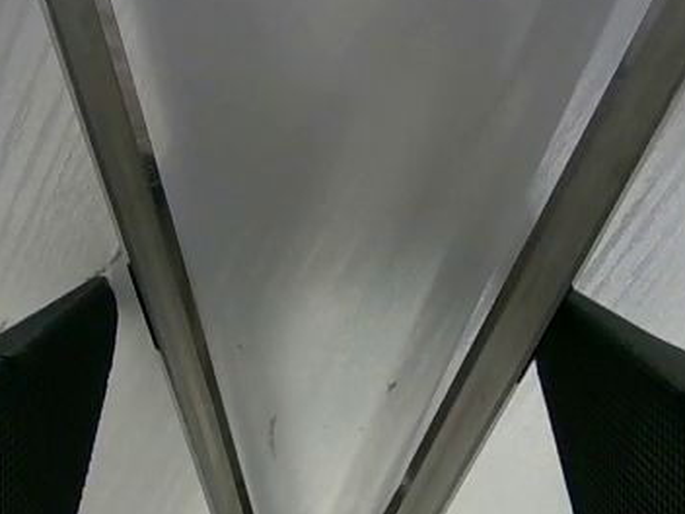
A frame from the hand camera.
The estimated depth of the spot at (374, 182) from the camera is 5.6 inches.
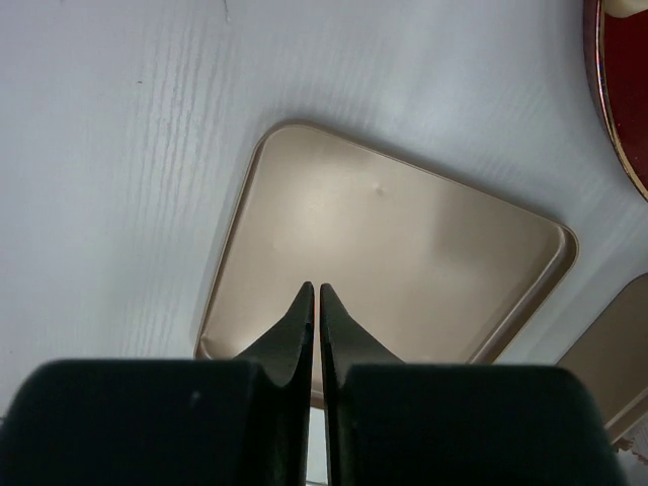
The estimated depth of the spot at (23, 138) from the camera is 8.0 inches.
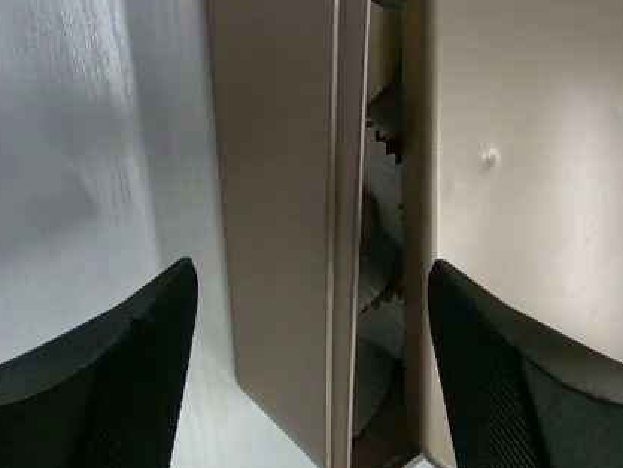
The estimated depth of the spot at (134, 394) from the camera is 4.0 inches.
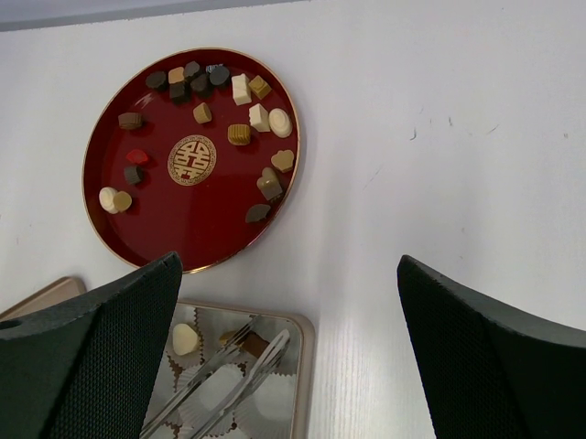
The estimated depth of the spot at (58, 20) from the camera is 24.1 inches.
